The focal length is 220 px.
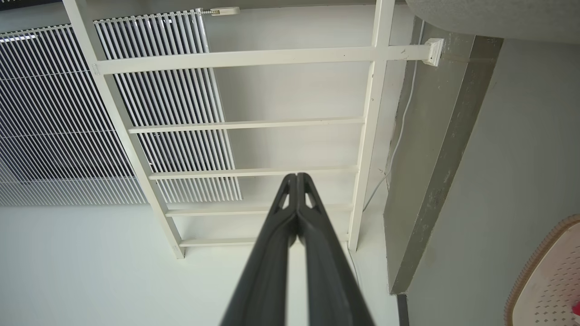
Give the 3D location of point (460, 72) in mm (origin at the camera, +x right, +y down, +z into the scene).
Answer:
(417, -220, 529)

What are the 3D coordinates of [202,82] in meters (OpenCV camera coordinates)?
(-0.304, -0.282, 0.775)

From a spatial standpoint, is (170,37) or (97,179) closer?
(170,37)

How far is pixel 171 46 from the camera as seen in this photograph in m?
0.781

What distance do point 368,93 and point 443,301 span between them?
29.41 inches

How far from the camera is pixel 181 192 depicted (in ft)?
3.336

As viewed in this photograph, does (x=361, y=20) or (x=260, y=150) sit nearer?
(x=361, y=20)

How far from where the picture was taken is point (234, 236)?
108.5 centimetres

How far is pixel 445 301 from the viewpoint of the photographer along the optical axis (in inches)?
28.39

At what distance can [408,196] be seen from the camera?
0.811 metres

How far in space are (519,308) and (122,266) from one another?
1.449 metres

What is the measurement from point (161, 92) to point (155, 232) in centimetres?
74.9

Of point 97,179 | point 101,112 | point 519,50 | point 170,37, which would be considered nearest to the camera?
point 519,50

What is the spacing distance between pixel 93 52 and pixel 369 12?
894mm

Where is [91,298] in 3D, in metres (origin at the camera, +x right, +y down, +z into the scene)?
(-0.967, 0.665, 1.034)

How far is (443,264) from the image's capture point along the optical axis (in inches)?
28.78

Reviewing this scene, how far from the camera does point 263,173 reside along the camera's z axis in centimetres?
82.1

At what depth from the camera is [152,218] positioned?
1158mm

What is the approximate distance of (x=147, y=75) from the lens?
0.754 meters

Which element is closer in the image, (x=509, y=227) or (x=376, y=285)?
(x=509, y=227)

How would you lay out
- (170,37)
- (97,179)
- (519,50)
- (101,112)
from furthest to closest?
(97,179) → (101,112) → (170,37) → (519,50)

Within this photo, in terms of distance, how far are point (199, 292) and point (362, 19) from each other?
4.431 feet

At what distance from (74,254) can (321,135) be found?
4.603 ft
